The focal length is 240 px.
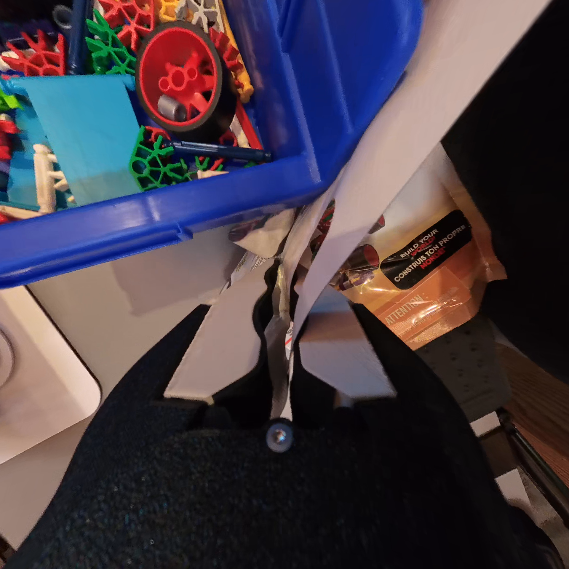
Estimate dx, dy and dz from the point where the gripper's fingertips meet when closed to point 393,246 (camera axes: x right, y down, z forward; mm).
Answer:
(94, -17, 54)

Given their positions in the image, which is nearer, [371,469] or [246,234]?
[371,469]

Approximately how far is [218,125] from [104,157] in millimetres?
57

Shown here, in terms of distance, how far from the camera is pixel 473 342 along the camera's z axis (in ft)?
0.836

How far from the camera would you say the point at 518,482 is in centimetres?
31.1

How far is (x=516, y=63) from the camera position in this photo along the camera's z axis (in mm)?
146

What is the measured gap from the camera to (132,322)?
0.815ft

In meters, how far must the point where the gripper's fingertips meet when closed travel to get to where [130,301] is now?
0.187

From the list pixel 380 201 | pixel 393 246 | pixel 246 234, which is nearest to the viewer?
pixel 380 201

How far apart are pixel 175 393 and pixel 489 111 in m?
0.253

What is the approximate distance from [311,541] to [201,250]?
9.24 inches

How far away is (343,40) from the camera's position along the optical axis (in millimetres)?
68

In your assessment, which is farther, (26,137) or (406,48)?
(26,137)

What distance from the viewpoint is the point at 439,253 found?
209 millimetres

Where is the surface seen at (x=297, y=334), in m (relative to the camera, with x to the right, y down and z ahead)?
(0.005, 0.017, 0.083)

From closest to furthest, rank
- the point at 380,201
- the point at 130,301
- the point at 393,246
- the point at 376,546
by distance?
the point at 376,546, the point at 380,201, the point at 393,246, the point at 130,301

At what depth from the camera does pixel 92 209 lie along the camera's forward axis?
8.7 centimetres

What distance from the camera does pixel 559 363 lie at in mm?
195

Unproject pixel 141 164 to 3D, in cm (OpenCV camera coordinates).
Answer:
(-7.2, -6.1, 12.1)

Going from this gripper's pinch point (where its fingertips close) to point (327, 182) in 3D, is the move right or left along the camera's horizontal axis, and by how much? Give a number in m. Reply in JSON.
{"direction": "right", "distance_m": 0.018}

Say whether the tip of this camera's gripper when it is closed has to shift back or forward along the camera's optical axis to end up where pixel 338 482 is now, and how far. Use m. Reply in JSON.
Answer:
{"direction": "back", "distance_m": 0.107}

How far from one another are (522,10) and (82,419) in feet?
1.262

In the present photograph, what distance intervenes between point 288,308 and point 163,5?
156mm

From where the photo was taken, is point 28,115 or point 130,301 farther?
point 130,301

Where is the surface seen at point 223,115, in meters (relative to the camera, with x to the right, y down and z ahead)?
(-0.030, -0.083, 0.118)

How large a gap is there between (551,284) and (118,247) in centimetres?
26.3

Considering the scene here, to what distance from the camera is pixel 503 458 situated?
29.7cm
